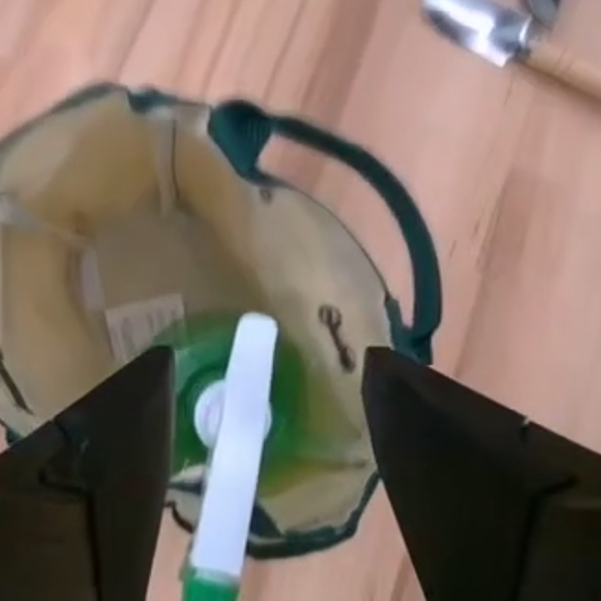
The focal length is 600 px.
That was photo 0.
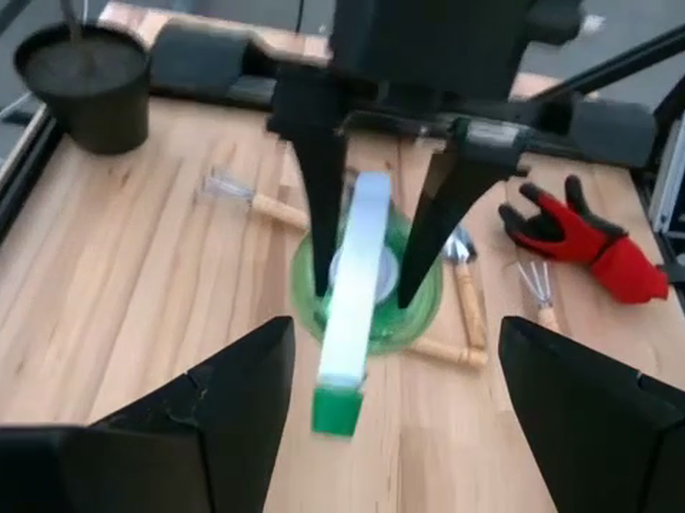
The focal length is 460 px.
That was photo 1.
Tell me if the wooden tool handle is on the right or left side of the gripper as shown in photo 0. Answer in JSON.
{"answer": "right"}
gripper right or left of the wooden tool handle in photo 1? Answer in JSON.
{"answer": "left"}
